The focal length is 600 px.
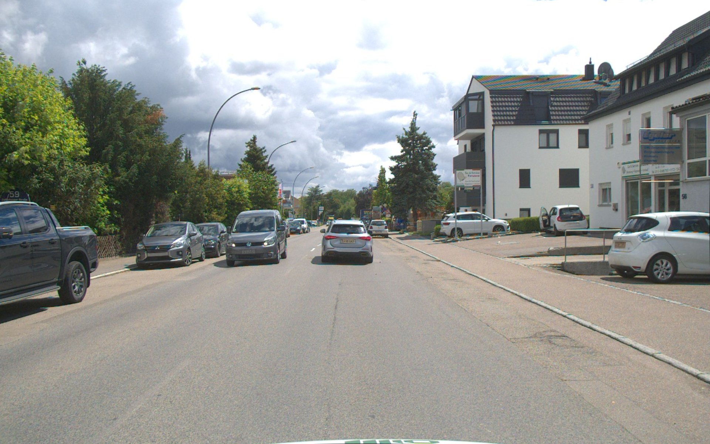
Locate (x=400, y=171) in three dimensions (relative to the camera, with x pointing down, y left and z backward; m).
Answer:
(-4.89, -4.35, -64.99)

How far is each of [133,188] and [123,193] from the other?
52 cm

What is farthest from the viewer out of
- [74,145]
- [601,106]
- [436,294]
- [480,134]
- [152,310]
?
[480,134]

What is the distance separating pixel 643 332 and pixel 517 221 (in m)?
30.2

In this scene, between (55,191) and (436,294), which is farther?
(55,191)

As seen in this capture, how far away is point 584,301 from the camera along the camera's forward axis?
422 inches

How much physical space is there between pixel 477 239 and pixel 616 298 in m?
24.0

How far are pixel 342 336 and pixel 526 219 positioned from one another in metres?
29.9

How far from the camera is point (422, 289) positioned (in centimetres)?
1299

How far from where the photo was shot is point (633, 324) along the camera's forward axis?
334 inches

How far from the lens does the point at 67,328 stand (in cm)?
873

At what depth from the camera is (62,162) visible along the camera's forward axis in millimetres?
18904

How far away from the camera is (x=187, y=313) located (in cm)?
964

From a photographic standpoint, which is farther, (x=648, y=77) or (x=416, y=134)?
(x=416, y=134)

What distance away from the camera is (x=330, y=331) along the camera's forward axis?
8183 mm

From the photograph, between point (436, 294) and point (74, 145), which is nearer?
point (436, 294)

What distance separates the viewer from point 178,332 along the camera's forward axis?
8.16 m

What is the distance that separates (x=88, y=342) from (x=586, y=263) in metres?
14.7

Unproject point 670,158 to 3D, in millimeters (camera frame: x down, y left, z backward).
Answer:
(-1837, -9931, -19123)

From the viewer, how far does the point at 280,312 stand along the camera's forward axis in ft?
31.9

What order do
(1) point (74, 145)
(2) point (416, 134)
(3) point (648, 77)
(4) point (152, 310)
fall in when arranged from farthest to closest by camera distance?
(2) point (416, 134), (3) point (648, 77), (1) point (74, 145), (4) point (152, 310)

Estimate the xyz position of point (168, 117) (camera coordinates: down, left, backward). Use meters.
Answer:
(-4.32, 8.60, -26.73)

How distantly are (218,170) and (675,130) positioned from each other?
29.4 meters
